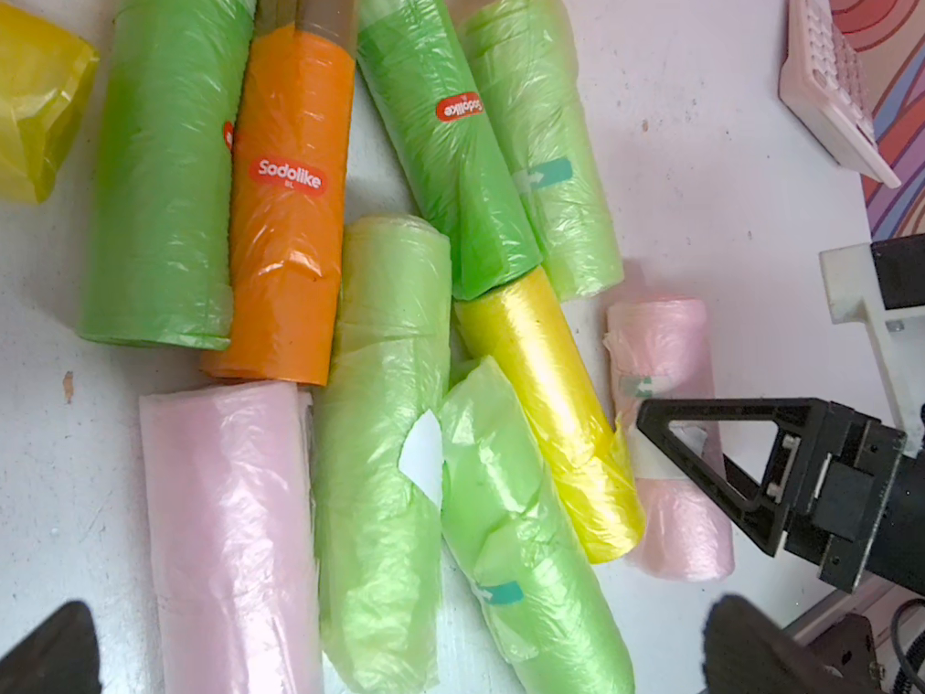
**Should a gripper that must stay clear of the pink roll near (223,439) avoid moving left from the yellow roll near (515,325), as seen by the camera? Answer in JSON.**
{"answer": "yes"}

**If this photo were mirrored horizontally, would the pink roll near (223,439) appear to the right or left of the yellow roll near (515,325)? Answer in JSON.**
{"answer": "right"}

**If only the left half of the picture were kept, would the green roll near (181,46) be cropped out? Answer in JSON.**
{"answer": "no"}

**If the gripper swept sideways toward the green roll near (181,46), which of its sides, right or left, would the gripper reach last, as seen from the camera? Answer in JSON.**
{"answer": "left"}

